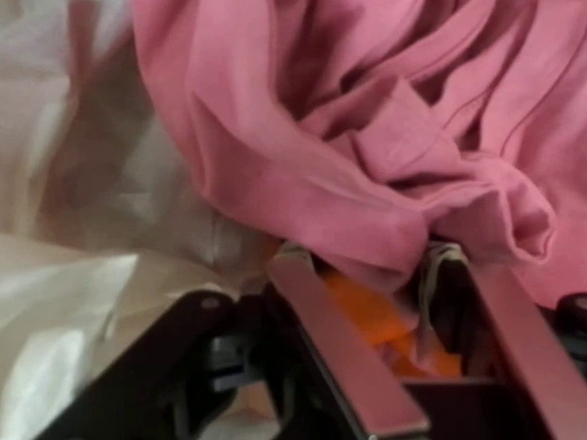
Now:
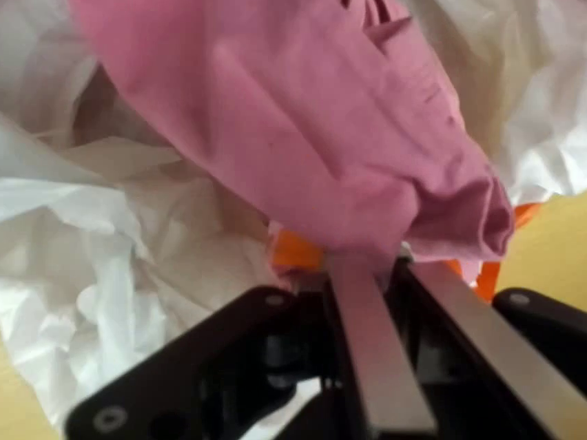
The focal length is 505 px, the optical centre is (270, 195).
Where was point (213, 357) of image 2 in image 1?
on the gripper
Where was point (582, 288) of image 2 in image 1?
out of view
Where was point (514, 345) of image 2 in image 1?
on the gripper
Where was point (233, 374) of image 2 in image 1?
on the gripper
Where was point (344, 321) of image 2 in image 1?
on the gripper
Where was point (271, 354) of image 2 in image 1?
on the gripper
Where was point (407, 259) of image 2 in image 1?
on the gripper
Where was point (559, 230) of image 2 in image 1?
out of view
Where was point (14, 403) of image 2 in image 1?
out of view
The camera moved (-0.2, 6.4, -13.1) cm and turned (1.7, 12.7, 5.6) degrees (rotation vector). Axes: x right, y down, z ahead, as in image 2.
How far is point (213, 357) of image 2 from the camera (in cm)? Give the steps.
Same point in image 1: it moves with the camera, so can't triangulate
Estimated depth ≈ 9.7 cm
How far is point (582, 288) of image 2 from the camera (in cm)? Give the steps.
Same point in image 1: out of view, so can't triangulate
Estimated depth ≈ 47.8 cm
